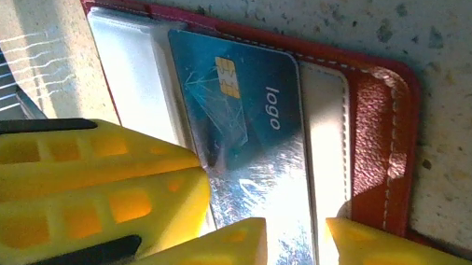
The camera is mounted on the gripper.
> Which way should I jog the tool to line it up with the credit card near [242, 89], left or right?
Left.
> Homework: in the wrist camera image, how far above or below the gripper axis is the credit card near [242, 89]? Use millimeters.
Up: 32 mm.
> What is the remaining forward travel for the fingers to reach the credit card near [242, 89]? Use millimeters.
20 mm.
